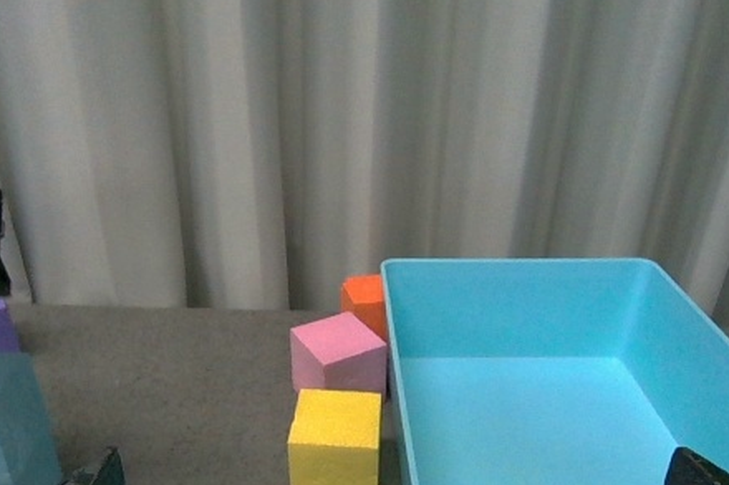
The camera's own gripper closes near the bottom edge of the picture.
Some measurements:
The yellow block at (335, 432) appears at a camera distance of 43.5 centimeters.
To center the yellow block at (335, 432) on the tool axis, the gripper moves 0.4 centimeters to the left and 21.4 centimeters down.
